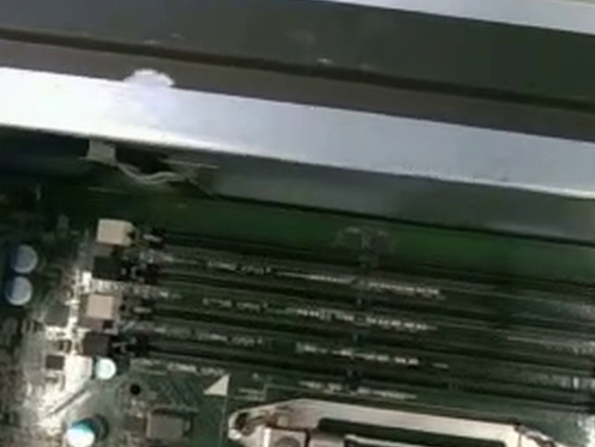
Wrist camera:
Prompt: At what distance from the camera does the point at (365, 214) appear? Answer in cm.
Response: 24.9

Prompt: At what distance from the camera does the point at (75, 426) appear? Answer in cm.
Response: 23.9

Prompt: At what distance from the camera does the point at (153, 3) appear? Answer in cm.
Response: 10.0

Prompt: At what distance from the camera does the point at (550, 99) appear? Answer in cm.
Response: 10.0

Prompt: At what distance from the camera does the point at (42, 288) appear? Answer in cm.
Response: 25.0

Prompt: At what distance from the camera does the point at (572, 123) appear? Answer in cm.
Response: 10.1

